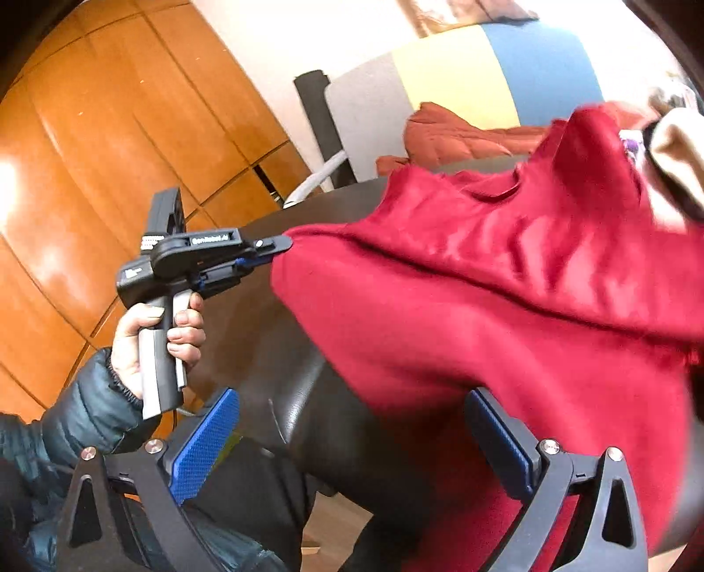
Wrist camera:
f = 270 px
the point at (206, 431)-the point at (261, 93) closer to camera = The point at (206, 431)
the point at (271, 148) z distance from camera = 132cm
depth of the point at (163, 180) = 87cm
